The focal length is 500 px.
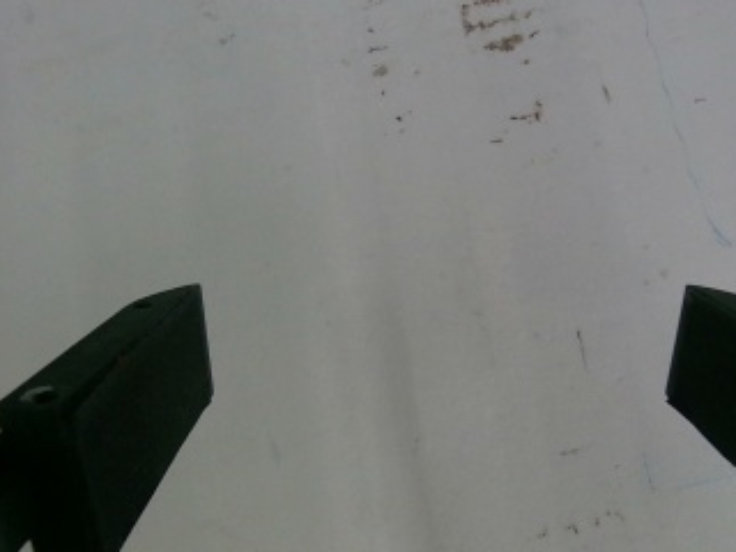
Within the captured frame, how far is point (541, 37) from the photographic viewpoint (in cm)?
20.8

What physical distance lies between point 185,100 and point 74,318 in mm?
99

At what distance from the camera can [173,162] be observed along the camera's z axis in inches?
8.24

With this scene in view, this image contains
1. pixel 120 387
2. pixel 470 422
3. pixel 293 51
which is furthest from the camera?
pixel 293 51

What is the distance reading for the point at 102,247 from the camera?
0.677 feet

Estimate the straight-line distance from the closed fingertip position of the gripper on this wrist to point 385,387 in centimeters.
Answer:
8.9

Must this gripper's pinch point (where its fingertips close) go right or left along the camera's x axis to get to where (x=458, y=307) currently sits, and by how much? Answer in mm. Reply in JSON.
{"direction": "right", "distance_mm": 21}

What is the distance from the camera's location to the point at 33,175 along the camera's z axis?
21.2 cm

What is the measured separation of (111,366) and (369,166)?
5.94 inches

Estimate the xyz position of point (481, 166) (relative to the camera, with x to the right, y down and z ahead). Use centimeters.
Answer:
(4.7, -4.5, 20.2)

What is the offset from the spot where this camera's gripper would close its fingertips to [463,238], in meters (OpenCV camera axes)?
(0.024, -0.022, 0.087)

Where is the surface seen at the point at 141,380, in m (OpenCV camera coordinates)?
(-0.032, 0.015, 0.073)

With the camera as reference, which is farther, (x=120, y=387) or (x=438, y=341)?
(x=438, y=341)

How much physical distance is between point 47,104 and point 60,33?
3.2 cm

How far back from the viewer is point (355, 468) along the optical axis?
0.623ft

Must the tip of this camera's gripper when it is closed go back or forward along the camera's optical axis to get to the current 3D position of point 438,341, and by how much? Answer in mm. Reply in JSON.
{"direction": "forward", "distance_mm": 82}

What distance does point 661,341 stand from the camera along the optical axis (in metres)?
0.189

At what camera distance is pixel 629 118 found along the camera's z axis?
20.1cm

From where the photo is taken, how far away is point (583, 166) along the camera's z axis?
0.200 meters

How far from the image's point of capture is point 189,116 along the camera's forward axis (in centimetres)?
21.1

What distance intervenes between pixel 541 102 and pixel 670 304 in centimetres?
9.7

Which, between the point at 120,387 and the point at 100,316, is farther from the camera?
the point at 100,316

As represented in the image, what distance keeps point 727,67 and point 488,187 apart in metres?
0.115

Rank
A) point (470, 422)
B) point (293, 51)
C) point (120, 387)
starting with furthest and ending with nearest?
1. point (293, 51)
2. point (470, 422)
3. point (120, 387)

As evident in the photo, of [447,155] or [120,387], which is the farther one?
[447,155]

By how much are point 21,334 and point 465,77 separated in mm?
208

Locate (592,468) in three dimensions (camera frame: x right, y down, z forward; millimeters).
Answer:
(85, 73, 185)
